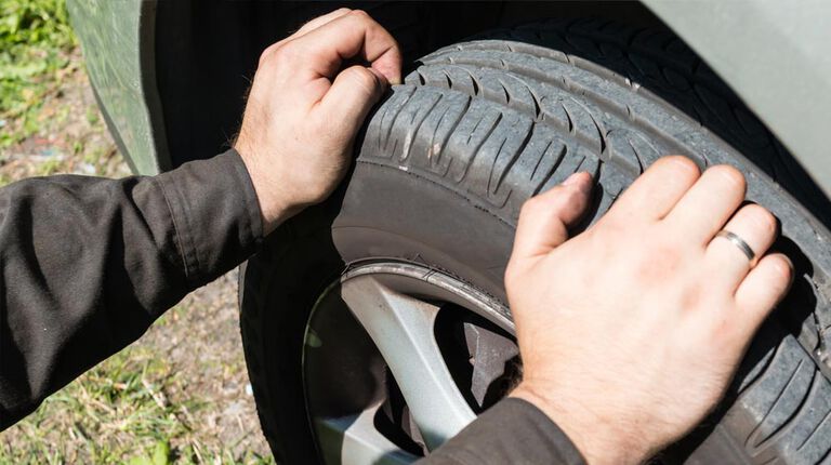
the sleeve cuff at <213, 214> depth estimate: 103.6 cm.
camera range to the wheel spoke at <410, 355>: 103.7 cm.
